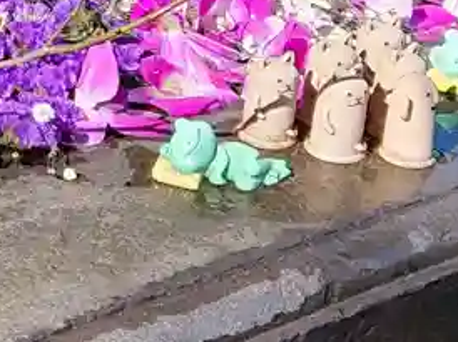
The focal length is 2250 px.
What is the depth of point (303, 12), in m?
0.957
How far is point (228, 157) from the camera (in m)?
0.865
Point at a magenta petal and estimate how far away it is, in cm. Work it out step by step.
Position in the image: (173, 102)
Endpoints: (127, 97), (216, 105)
Apparent size = sqrt((216 - 127)**2 + (105 - 97)**2) = 89 px
Real size ~ 3.6 cm
Depth = focal length * real size / apparent size = 2250 * 3.6 / 89 = 91.0 cm
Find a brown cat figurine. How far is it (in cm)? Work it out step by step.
Position in the image: (269, 104)
Endpoints: (264, 149), (276, 57)
Apparent size = sqrt((276 - 264)**2 + (149 - 57)**2) = 93 px
Real size ~ 3.6 cm
Depth = focal length * real size / apparent size = 2250 * 3.6 / 93 = 87.1 cm
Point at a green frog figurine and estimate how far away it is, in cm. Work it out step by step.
Position in the image: (214, 160)
Endpoints: (159, 152), (291, 174)
Apparent size = sqrt((291 - 159)**2 + (174 - 152)**2) = 134 px
Real size ~ 5.1 cm
Depth = focal length * real size / apparent size = 2250 * 5.1 / 134 = 85.6 cm
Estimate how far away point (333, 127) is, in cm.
87.9
